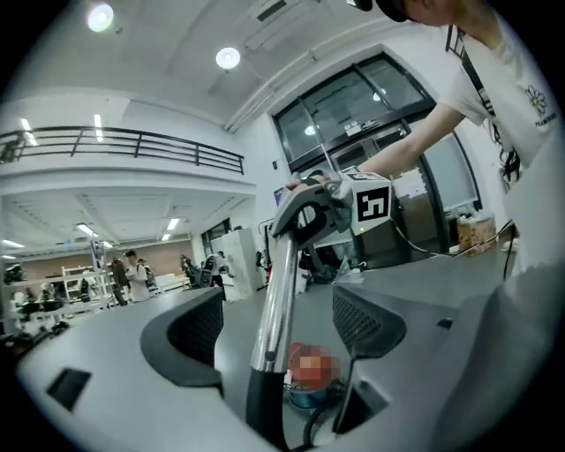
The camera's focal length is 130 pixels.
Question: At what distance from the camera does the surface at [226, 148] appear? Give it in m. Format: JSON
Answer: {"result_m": 3.383}

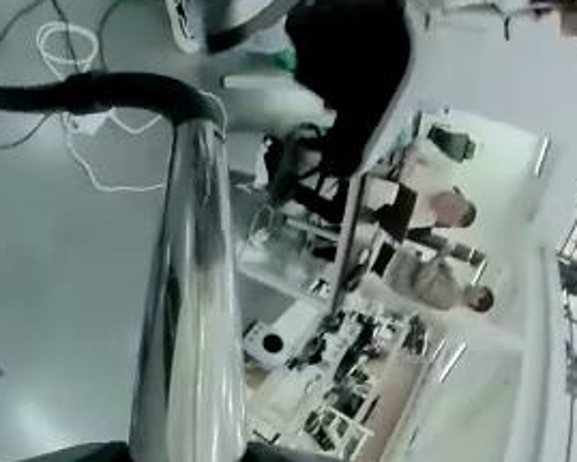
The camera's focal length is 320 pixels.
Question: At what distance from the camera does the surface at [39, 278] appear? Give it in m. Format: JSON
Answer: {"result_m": 0.969}

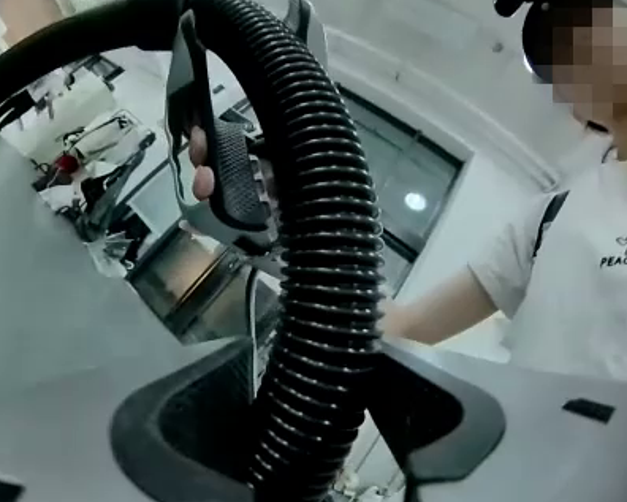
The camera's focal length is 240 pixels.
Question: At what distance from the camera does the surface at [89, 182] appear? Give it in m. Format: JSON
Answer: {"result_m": 2.133}

